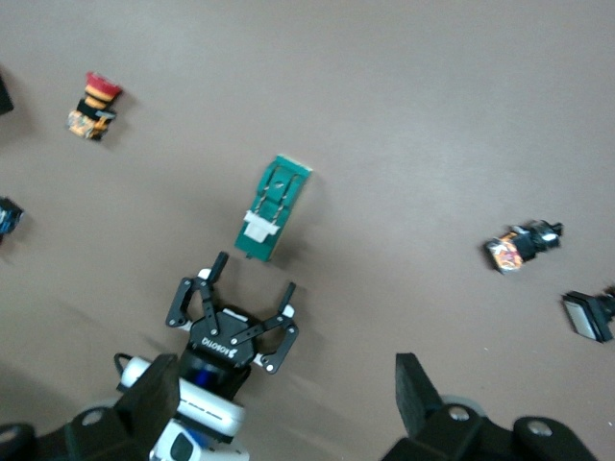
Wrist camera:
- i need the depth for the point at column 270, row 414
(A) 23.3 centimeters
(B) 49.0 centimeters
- B
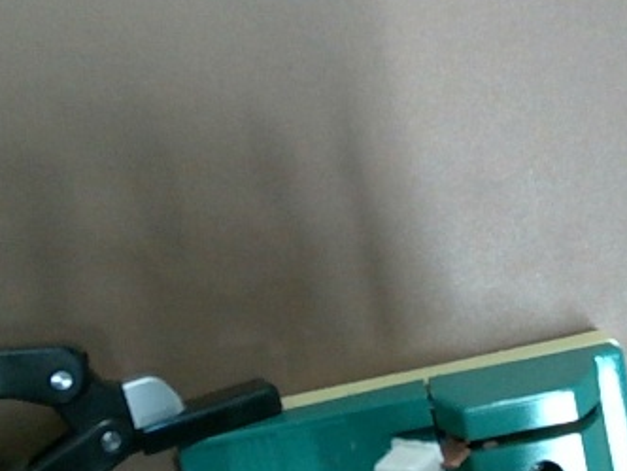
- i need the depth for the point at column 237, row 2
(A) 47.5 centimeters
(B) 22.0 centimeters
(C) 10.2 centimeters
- B
